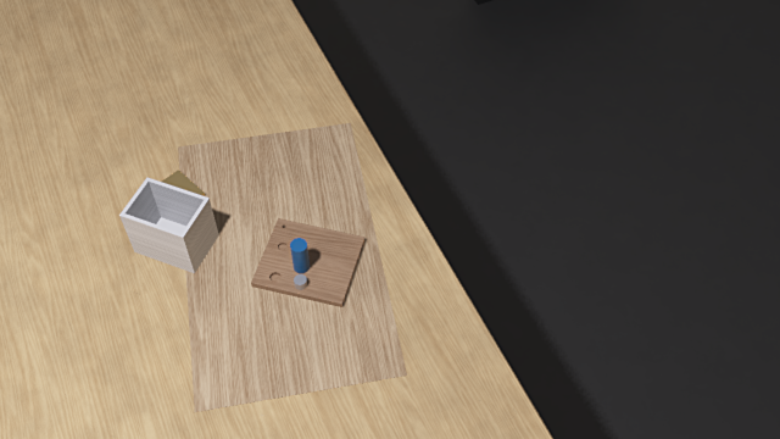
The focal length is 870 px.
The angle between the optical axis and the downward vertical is 37 deg.
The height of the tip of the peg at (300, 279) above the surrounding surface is 1.2 centimeters.
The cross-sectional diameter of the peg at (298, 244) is 2.2 centimeters.
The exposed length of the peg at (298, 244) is 5.2 centimeters.
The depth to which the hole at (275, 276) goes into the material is 0.6 centimeters.
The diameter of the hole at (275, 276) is 1.5 centimeters.
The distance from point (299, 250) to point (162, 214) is 22.9 centimeters.
